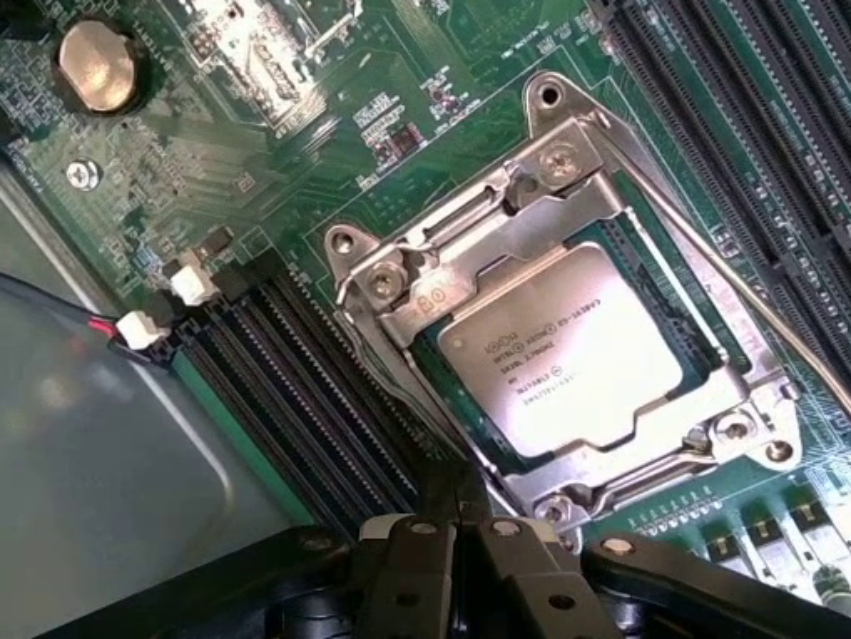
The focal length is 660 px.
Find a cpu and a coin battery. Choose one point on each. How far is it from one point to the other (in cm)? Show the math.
Cpu: pixel (575, 355), depth ≈ 14.5 cm
Coin battery: pixel (96, 64), depth ≈ 15.2 cm
Difference across the image ≈ 12.8 cm
Depth difference = 15.2 - 14.5 = 0.7 cm
Total distance = √(difference across the image² + depth difference²) = √(12.8² + 0.7²) = 12.8 cm
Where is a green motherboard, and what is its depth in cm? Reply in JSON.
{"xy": [281, 82], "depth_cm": 14.9}
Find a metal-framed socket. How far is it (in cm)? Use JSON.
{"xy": [552, 166], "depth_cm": 13.5}
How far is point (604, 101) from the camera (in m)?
0.134
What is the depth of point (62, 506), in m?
0.137
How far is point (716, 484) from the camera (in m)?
0.155
